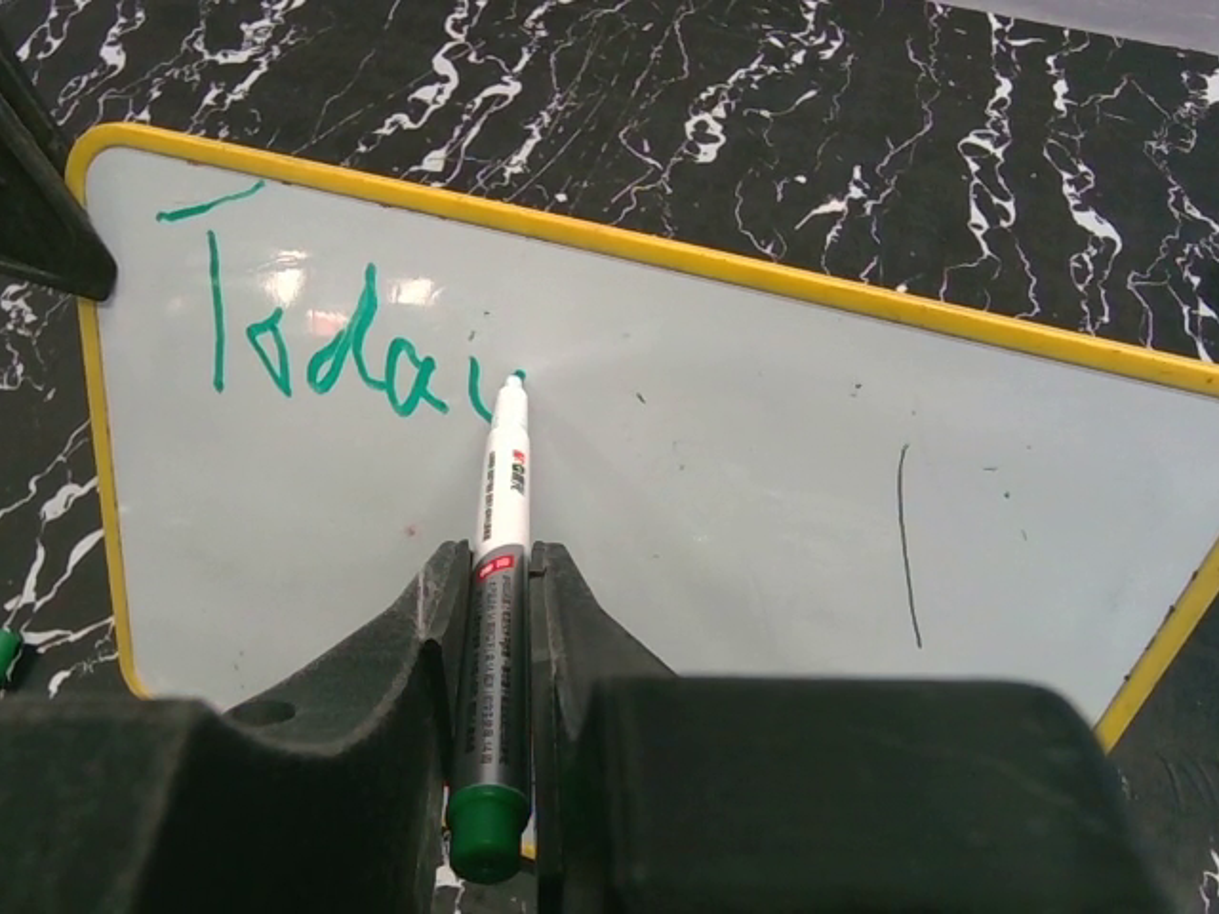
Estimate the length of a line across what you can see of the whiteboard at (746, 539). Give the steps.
Actual size ~ 29.4 cm
Endpoints: (91, 398), (1186, 635)
Size in pixels = sqrt((1186 - 91)**2 + (635 - 398)**2) = 1120 px
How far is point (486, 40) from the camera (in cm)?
53.3
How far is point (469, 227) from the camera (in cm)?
19.3
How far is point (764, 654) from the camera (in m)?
0.219
